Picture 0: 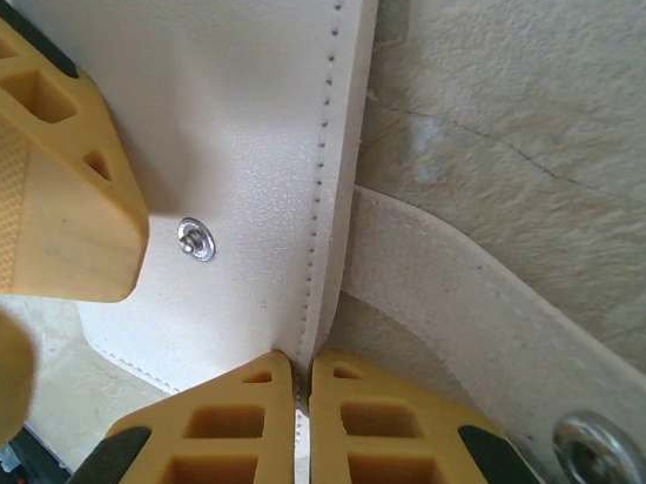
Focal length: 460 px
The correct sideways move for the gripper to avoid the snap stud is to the right.
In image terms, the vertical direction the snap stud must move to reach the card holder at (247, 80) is up.
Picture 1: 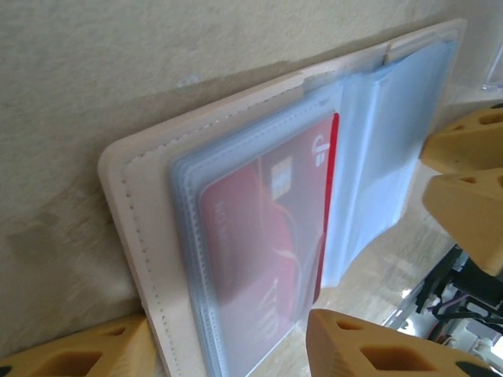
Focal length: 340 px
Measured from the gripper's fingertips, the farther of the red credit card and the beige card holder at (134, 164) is the beige card holder.
